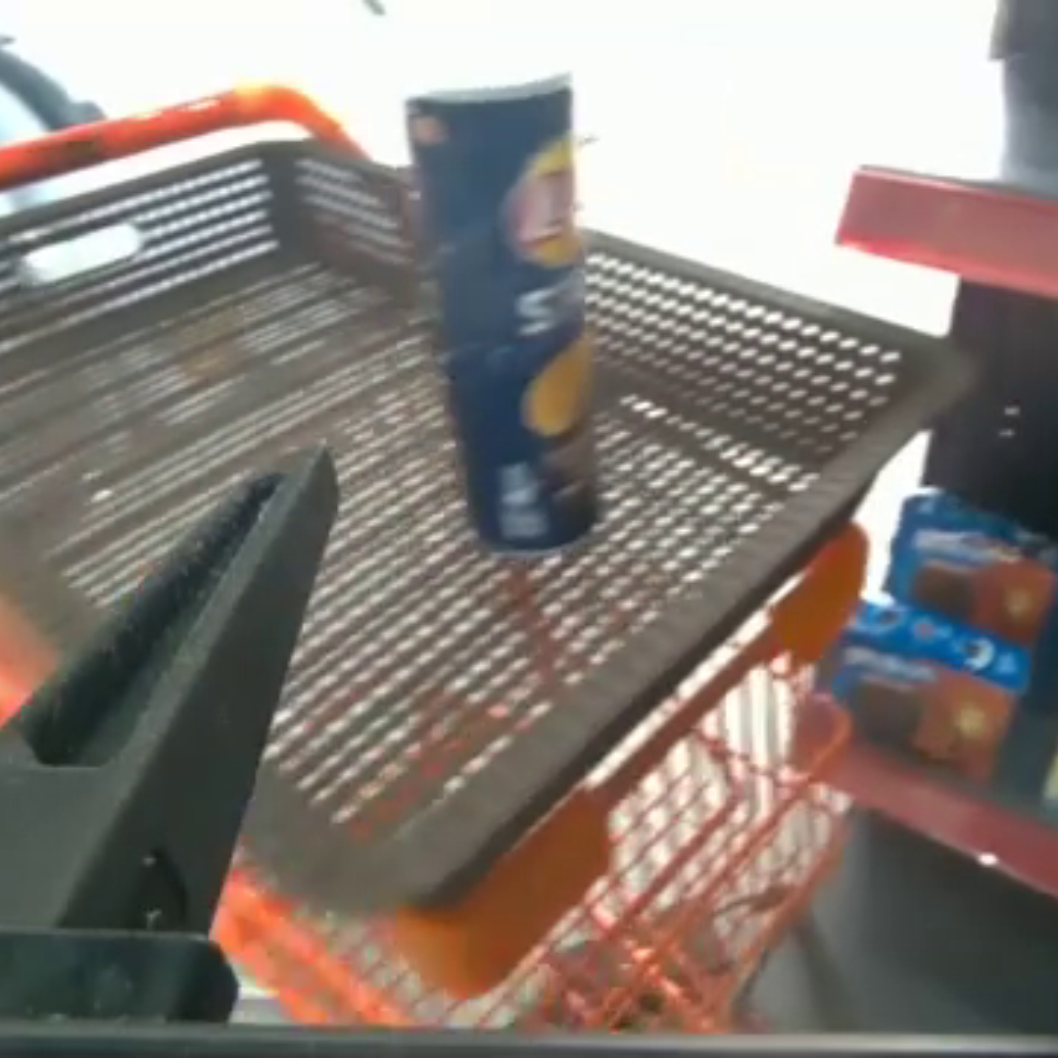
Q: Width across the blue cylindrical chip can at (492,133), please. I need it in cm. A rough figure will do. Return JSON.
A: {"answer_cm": 6}
